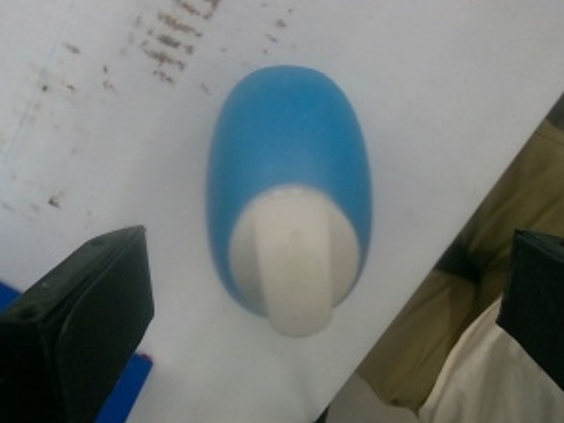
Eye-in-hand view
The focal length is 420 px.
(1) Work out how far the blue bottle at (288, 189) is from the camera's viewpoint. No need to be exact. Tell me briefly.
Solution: About 10 cm.
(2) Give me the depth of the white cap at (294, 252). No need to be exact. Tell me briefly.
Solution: I'd estimate 9 cm.
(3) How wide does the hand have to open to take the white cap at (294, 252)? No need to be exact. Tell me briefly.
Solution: 3 cm wide.
